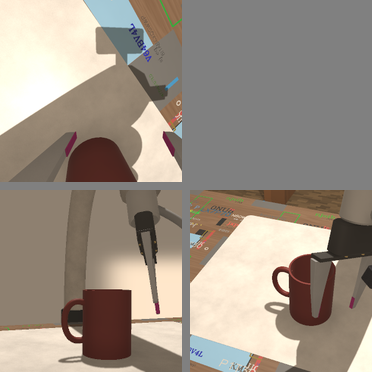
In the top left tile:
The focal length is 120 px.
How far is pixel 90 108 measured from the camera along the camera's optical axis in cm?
17.0

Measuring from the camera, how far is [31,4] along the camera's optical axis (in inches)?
5.99

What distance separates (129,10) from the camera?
0.158m

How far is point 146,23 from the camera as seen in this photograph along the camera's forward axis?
162 mm

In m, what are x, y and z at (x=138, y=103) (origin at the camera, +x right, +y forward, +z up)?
(0.075, 0.174, -0.020)

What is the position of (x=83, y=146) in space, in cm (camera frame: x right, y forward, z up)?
(-0.7, 16.3, -7.5)

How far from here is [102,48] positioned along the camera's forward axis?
16.2 centimetres

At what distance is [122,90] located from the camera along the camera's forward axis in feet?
0.558

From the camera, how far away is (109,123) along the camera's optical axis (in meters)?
0.175

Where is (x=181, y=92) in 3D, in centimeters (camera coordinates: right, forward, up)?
(15.9, 17.8, -0.2)

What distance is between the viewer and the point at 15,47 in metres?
0.156

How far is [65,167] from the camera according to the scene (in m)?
0.177

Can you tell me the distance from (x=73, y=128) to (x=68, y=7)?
0.495ft

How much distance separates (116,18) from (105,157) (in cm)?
17.4
